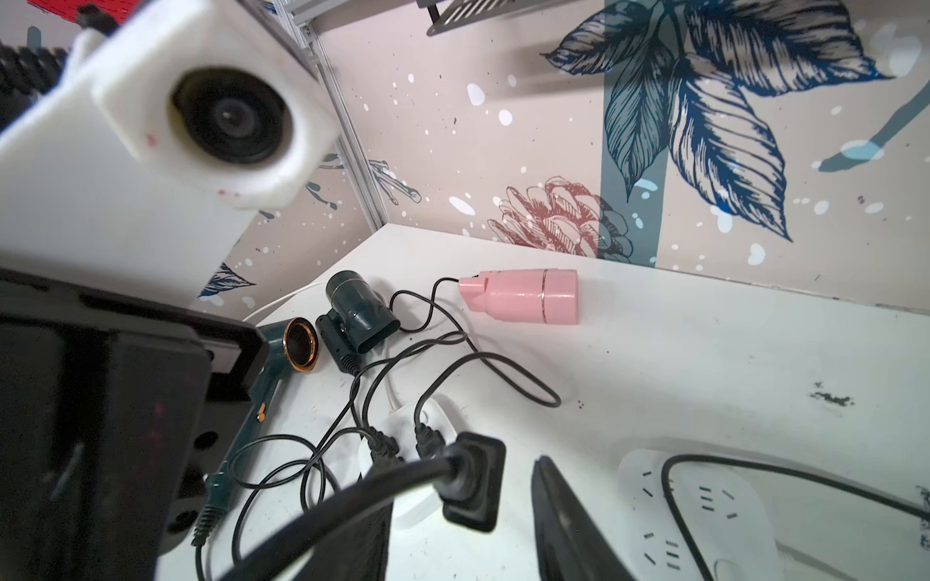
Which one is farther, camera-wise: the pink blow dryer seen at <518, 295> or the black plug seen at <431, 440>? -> The pink blow dryer is deeper.
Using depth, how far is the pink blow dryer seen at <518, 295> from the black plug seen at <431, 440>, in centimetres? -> Roughly 20 cm in a straight line.
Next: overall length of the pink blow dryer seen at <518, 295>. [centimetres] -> 15 cm or so.
